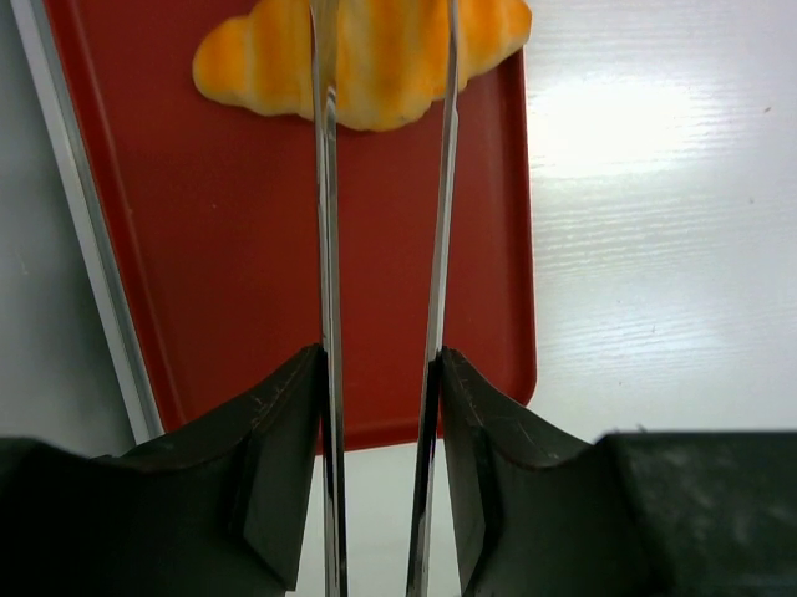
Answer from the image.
(1) Follow the gripper's pointing line: does it get within 4 cm of the crescent croissant?
Solution: no
(2) Distance between end-effector fingertips and the tray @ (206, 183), in cm? Just the number.
Solution: 16.3
(3) What is the depth gap between the gripper fingertips and the crescent croissant, along the approach direction only, in cm? Just the number.
Solution: 14.0
